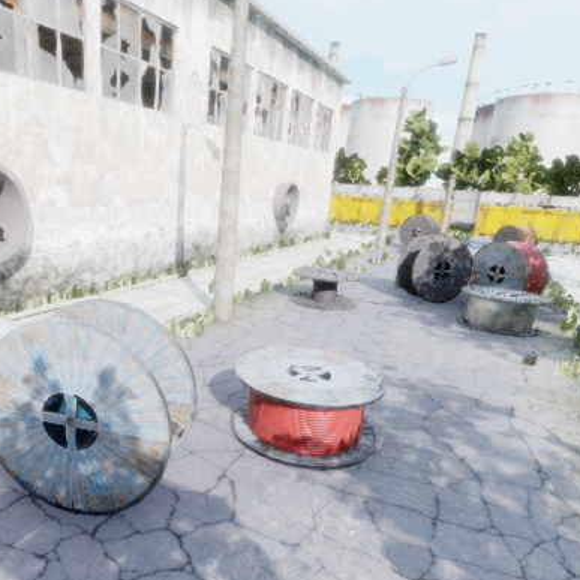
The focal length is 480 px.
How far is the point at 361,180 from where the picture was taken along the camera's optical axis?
218ft

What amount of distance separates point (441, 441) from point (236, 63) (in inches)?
344

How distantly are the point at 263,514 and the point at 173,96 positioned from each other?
14.8 meters

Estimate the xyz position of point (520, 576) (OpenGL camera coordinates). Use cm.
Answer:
(213, -272, -473)

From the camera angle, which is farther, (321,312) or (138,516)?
(321,312)

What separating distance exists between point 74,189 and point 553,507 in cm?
1216

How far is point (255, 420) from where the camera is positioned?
21.3ft

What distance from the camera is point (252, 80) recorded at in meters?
21.3

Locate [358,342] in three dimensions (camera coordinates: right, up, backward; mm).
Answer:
(1503, -1256, -11433)

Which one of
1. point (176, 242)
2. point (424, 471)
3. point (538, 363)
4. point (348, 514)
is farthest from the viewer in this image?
point (176, 242)

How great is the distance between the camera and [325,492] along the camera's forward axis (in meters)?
5.56

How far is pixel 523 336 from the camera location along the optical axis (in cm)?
1334

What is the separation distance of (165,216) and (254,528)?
1343 cm

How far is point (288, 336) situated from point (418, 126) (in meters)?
48.0

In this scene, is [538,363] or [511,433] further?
[538,363]

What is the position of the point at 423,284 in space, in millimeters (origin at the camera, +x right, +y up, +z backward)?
(4060, 115, -16108)

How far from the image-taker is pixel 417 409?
815 centimetres

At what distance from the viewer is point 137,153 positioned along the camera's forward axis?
1466cm

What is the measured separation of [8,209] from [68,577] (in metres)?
9.25

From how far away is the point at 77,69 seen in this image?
102ft

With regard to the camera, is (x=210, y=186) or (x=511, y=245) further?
(x=210, y=186)

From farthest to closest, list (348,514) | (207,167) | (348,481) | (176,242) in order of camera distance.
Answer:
(207,167), (176,242), (348,481), (348,514)

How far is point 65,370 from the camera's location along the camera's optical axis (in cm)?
424
